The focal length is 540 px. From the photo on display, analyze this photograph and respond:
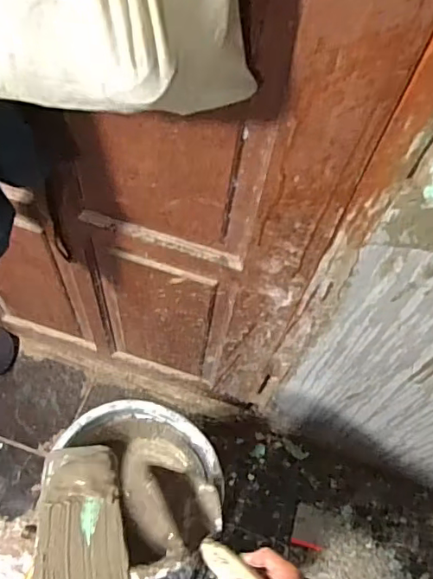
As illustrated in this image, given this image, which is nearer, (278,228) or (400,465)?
(278,228)

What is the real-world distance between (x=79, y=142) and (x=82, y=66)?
0.321 meters

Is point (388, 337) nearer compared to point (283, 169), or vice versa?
point (283, 169)

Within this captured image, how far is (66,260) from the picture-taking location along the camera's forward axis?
1.073 m

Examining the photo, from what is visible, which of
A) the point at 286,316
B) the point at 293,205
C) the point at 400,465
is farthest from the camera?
the point at 400,465

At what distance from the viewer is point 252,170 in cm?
72.6

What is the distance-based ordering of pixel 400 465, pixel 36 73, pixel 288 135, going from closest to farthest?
pixel 36 73, pixel 288 135, pixel 400 465

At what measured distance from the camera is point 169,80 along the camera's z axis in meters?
0.479

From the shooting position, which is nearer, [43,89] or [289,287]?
[43,89]

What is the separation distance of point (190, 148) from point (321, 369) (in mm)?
565

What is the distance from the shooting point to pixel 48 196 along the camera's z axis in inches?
34.33

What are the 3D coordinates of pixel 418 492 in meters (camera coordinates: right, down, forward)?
(0.545, 0.555, 1.420)

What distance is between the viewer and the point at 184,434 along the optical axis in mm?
791

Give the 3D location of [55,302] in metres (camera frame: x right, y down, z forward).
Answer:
(-0.387, 0.039, 1.276)

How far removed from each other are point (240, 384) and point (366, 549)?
547 millimetres

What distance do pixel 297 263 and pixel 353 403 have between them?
1.562 ft

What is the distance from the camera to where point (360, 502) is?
139.0cm

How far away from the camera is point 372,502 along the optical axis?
1.395m

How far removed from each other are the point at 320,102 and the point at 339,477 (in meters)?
1.110

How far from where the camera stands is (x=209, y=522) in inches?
26.13

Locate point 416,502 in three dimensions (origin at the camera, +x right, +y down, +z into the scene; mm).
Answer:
(538, 582, 1413)

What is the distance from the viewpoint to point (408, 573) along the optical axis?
1.319 m

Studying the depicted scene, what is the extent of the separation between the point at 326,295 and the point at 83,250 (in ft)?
1.467
